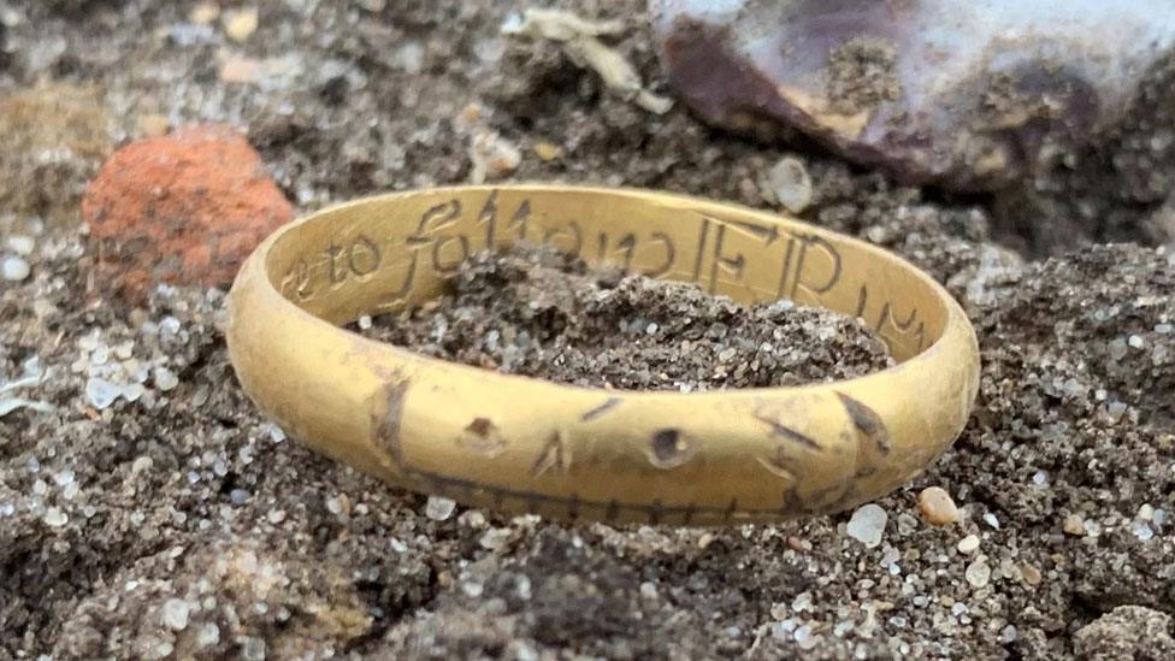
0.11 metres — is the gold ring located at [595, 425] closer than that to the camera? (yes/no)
Yes
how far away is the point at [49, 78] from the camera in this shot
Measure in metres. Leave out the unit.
0.072
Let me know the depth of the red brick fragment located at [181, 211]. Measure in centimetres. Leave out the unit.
6.3
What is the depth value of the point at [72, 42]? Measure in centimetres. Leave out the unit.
7.4
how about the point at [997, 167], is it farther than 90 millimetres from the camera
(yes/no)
No
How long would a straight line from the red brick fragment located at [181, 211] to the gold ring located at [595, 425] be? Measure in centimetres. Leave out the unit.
2.2
